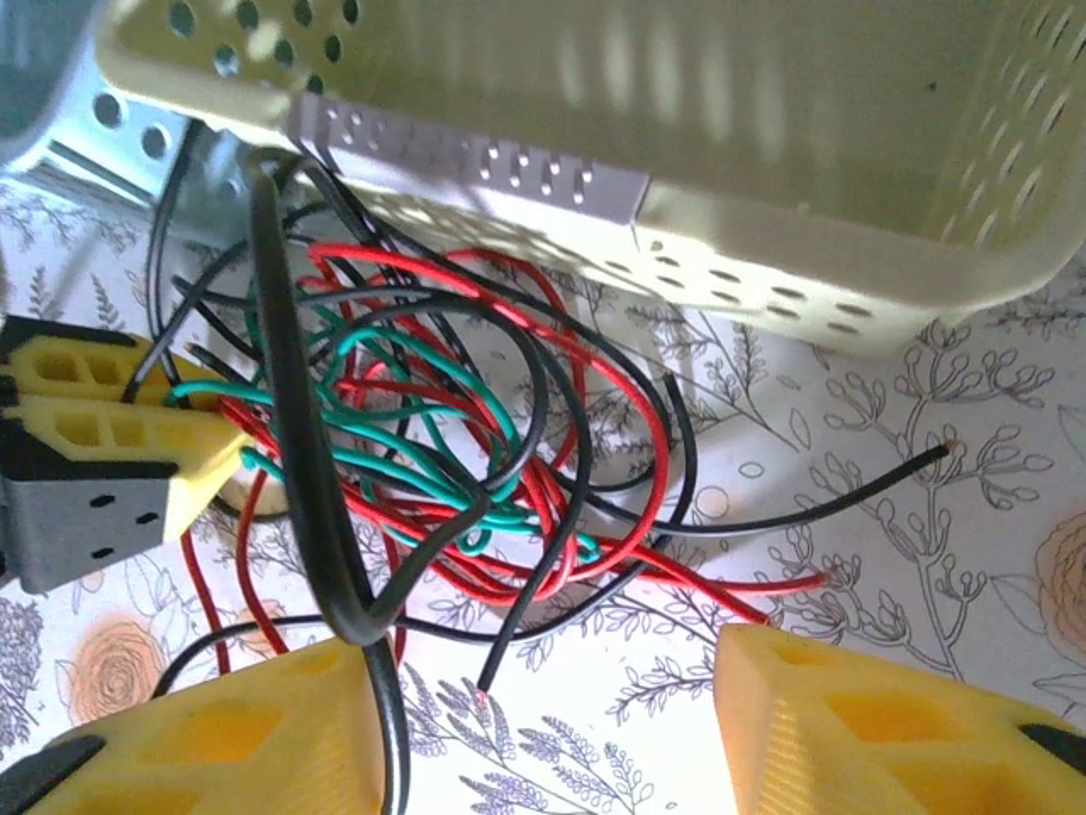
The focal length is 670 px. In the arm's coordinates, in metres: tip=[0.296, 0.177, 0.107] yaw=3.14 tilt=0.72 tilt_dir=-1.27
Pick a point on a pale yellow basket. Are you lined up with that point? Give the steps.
Pale yellow basket: pixel (839, 174)
Spot straight below the gripper: (640, 617)
Gap right in the image: about 0.064 m
Gap up in the image: about 0.120 m
Image right, in the arm's axes = (cos(yaw), sin(yaw)) = (cos(3.14), sin(3.14)) = (-1.000, 0.002)
Image up, in the arm's axes = (-sin(yaw), cos(yaw)) = (-0.002, -1.000)
Move = gap right * image right + gap up * image up = 0.064 * (-1.000, 0.002) + 0.120 * (-0.002, -1.000) = (-0.064, -0.120) m
Goal = tip + move = (0.296, 0.177) + (-0.064, -0.120) = (0.232, 0.057) m
Distance to move = sqrt((-0.064)^2 + (-0.120)^2) = 0.136 m
Lined up (within 0.02 m)? 0.136 >= 0.02, so no
